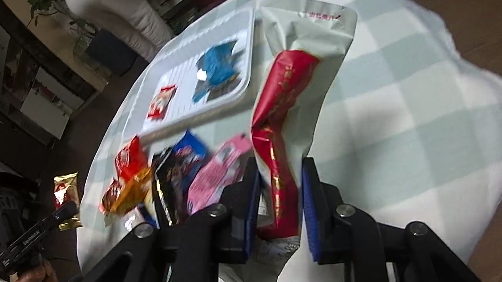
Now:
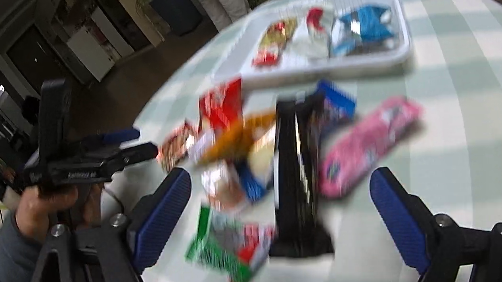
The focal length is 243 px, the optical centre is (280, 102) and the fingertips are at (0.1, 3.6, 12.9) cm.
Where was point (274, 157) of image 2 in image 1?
[153, 206]
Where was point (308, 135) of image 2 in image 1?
[167, 185]
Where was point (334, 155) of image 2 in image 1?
[189, 196]
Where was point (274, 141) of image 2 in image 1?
[152, 193]
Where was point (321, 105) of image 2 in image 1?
[176, 158]
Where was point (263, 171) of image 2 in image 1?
[154, 215]
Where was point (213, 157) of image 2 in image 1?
[123, 211]
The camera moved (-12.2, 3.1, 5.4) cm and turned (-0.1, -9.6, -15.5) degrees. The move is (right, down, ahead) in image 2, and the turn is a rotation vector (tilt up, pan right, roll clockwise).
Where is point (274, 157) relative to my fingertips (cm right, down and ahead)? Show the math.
In image 1: (153, 206)
Lens distortion: too large to triangulate
Estimated depth ≈ 19.3 cm
Right of the camera ≈ -0.4 cm
Down from the camera ≈ 4.5 cm
Offset = (right, down, depth) − fingertips = (-0.4, 4.5, 19.3) − (0.1, 3.6, 12.9) = (-0.5, 0.9, 6.4) cm
If I closed now, would that point be between the fingertips? no
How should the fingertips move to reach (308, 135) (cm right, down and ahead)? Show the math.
In image 1: (167, 185)
Lens distortion: too large to triangulate
Estimated depth ≈ 19.0 cm
Right of the camera = (x − centre x) × depth ÷ focal length = (308 − 280) × 19.0 ÷ 243 = 2.2 cm
Down from the camera = (y − centre y) × depth ÷ focal length = (135 − 102) × 19.0 ÷ 243 = 2.6 cm
Offset = (right, down, depth) − fingertips = (2.2, 2.6, 19.0) − (0.1, 3.6, 12.9) = (2.1, -1.0, 6.1) cm
If I closed now, would that point be between the fingertips? no
